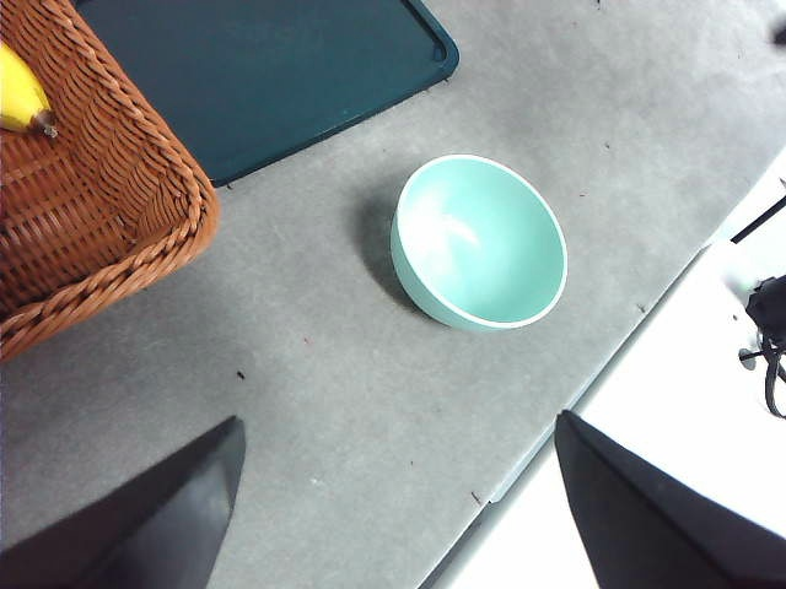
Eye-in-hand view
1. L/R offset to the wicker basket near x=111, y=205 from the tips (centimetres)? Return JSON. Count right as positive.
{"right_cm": -16.2}
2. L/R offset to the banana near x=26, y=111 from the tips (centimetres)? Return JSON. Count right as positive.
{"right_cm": -18.8}
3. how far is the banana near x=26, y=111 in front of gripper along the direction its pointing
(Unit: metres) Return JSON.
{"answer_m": 0.187}
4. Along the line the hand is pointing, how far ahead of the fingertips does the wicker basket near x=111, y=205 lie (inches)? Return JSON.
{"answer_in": 8.0}
